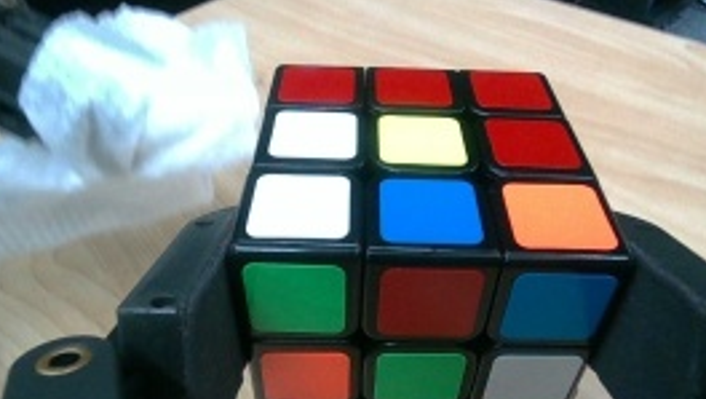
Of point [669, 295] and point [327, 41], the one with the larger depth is point [327, 41].
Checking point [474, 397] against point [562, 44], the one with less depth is point [474, 397].
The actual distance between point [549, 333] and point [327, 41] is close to 0.351 m.
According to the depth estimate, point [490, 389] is 0.089 m from the camera.
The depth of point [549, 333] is 0.081 m.
